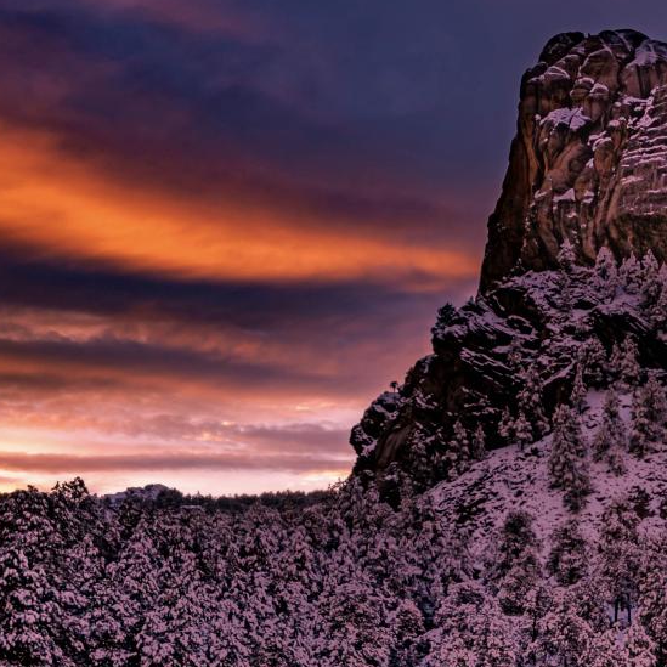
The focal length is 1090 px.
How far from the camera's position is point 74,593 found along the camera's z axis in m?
62.8

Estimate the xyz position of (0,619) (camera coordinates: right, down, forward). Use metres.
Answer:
(-16.36, 14.05, 54.53)

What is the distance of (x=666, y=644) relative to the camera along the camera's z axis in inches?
2909

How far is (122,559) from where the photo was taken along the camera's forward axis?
78553 mm

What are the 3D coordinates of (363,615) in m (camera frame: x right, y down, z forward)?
(2.18, 19.95, 77.29)

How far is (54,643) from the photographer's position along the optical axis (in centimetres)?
5585

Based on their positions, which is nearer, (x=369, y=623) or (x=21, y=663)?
(x=21, y=663)

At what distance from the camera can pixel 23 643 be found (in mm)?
53140

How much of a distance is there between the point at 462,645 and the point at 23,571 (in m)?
35.1

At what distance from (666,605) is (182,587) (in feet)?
109

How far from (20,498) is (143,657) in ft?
38.0

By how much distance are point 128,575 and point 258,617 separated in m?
12.5

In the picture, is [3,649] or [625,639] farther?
[625,639]

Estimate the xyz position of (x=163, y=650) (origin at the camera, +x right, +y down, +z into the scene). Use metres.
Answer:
(-9.74, 18.22, 63.30)

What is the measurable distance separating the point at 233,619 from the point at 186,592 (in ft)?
16.5

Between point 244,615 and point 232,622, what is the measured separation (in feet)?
14.0

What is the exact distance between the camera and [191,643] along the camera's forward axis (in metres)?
65.4

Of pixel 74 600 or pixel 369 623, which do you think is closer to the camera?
pixel 74 600

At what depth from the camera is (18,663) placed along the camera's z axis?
53.3 m

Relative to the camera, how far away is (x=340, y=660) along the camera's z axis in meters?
65.9

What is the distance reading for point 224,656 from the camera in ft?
219
